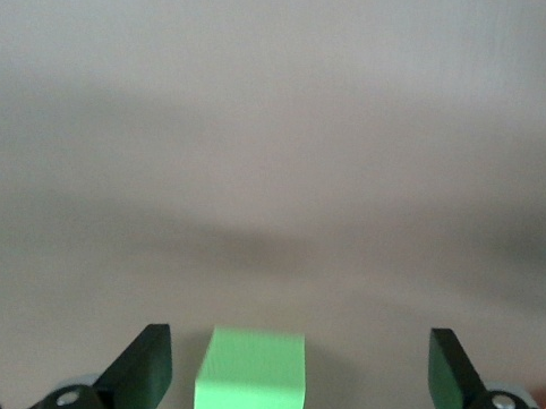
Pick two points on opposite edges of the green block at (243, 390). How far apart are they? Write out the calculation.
Actual size ~ 5.8 cm
Opposite edges: (195, 388), (304, 394)
Size in pixels = sqrt((304 - 195)**2 + (394 - 388)**2) = 109 px
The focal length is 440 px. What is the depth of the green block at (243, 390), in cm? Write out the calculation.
Distance = focal length * actual size / size in pixels = 440 * 5.8 / 109 = 23.4 cm
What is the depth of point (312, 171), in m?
0.258
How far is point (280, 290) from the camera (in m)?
0.276
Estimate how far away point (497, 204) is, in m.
0.270
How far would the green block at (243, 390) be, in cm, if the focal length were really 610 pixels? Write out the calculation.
Distance = focal length * actual size / size in pixels = 610 * 5.8 / 109 = 32.5 cm
